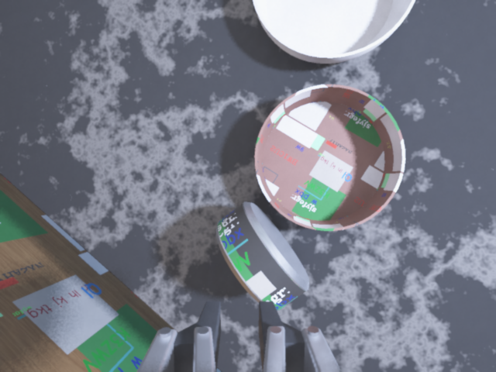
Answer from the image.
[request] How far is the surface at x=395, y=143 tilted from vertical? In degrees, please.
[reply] 2°
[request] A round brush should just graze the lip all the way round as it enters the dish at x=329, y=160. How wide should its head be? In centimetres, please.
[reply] 11.5 cm
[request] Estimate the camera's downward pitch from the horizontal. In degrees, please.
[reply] 83°
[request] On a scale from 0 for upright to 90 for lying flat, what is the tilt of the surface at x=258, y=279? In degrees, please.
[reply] 80°
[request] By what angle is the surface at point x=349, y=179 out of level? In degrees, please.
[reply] 0°
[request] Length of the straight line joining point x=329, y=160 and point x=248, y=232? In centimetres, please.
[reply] 11.5 cm
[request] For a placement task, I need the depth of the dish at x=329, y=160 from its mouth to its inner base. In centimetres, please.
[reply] 3.4 cm
